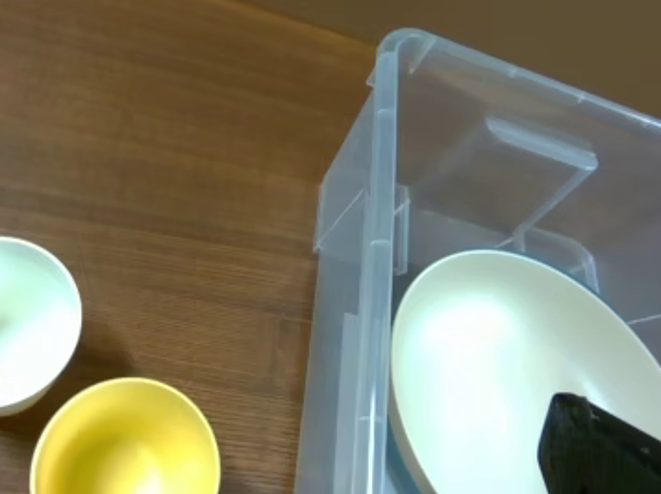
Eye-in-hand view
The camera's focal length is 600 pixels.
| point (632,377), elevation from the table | 5 cm |
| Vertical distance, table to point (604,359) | 4 cm |
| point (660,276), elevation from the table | 6 cm |
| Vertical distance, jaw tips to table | 26 cm |
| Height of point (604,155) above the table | 10 cm |
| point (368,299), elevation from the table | 12 cm |
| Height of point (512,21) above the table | 7 cm |
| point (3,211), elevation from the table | 0 cm |
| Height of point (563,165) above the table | 9 cm |
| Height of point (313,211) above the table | 0 cm |
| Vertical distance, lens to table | 35 cm |
